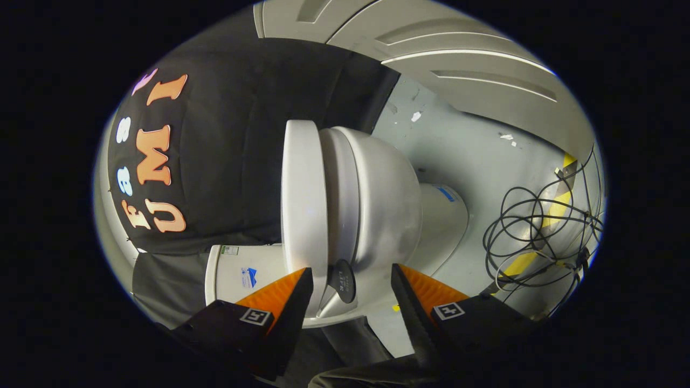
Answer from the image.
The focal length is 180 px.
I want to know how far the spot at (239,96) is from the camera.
0.571 meters
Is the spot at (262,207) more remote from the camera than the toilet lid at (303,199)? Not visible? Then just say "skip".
Yes
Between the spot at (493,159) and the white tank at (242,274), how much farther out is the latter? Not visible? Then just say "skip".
0.147 meters
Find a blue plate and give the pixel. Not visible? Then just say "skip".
skip
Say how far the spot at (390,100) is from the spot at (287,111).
0.501 meters
